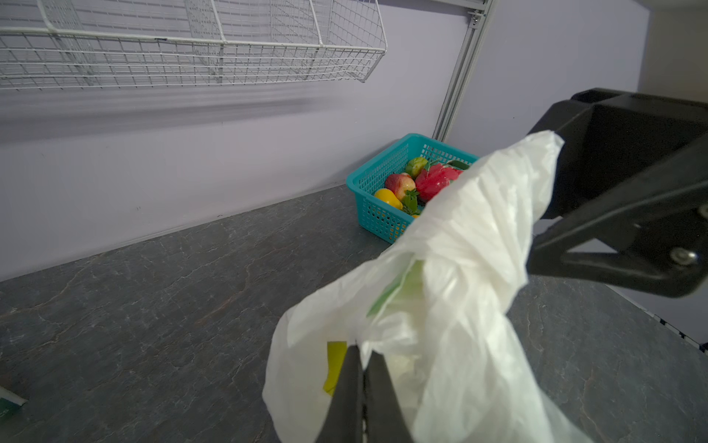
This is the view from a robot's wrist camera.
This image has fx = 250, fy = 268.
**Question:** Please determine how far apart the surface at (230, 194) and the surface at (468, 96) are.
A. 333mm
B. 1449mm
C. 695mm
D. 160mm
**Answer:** C. 695mm

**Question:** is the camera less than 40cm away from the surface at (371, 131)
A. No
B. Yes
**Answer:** A. No

